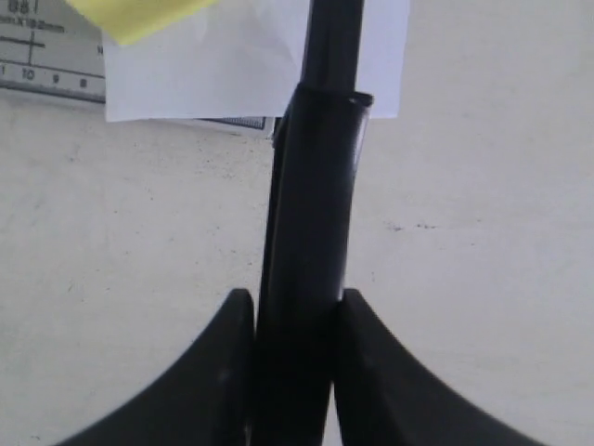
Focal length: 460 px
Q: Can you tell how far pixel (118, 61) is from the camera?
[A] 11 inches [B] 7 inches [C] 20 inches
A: B
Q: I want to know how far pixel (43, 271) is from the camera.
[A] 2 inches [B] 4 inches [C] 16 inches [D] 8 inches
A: D
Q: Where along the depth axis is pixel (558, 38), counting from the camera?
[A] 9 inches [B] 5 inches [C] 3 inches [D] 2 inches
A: A
